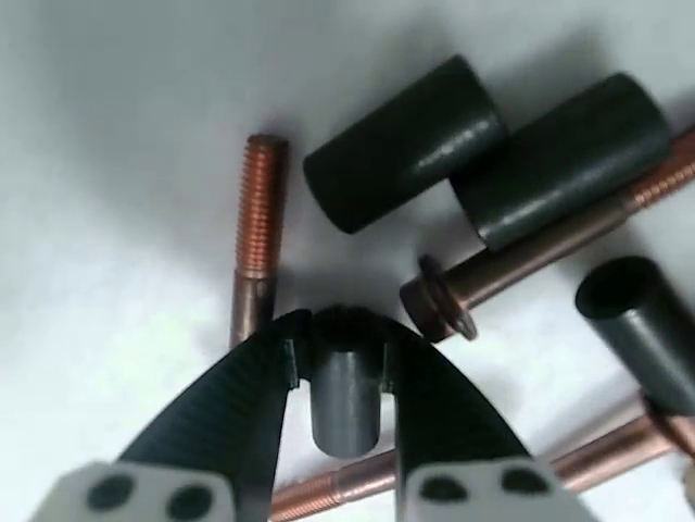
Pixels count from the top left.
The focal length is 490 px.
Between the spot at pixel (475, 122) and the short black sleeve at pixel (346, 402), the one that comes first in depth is the spot at pixel (475, 122).
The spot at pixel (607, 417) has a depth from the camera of 14.9 cm.
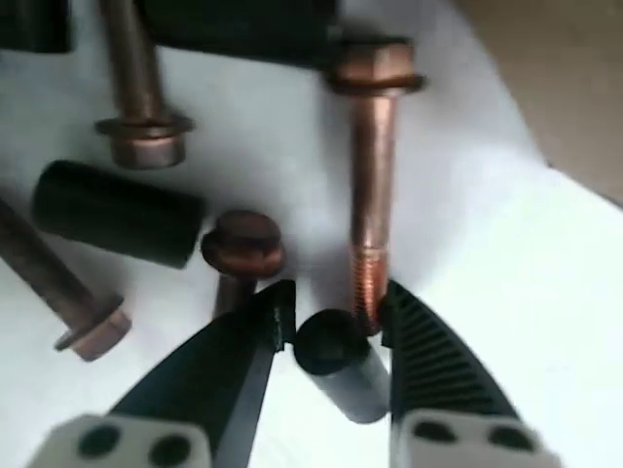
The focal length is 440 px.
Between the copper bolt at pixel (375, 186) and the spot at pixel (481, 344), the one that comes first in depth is the copper bolt at pixel (375, 186).
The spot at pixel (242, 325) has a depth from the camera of 10.8 cm.
